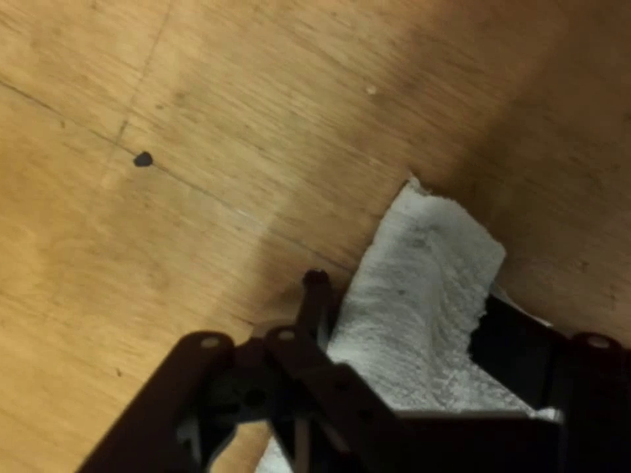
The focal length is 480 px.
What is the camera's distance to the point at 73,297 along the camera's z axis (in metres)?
0.179

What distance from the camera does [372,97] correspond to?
0.151 m

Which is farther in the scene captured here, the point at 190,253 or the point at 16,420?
the point at 16,420

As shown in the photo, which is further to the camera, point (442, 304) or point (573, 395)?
point (442, 304)

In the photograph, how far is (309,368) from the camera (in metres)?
0.105

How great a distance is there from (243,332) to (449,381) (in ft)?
0.240

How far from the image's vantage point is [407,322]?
0.150 m

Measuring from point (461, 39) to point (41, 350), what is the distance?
18.7 centimetres

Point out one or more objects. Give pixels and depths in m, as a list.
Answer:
- bench [81, 242]: 0.173 m

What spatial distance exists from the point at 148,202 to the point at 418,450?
0.126m

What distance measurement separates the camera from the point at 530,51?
0.473 ft

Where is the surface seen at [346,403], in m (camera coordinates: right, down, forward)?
(0.006, 0.031, 0.090)

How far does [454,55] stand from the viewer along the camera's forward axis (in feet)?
0.480

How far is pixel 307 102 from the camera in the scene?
153 mm

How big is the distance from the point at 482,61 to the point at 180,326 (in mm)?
136

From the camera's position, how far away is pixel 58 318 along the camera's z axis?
182 millimetres

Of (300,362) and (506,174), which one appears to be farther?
(506,174)

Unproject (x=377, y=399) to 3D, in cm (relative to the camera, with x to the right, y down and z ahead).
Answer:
(1.2, 3.1, 9.1)
